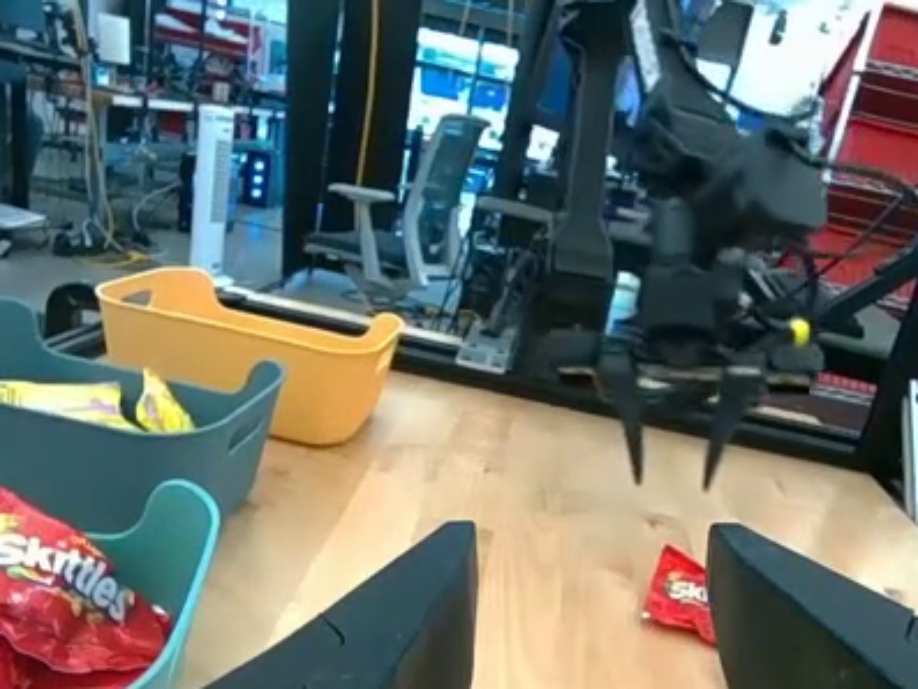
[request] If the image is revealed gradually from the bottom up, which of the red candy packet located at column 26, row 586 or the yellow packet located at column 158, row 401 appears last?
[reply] the yellow packet
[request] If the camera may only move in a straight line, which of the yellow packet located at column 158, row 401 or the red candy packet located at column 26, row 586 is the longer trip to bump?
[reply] the yellow packet
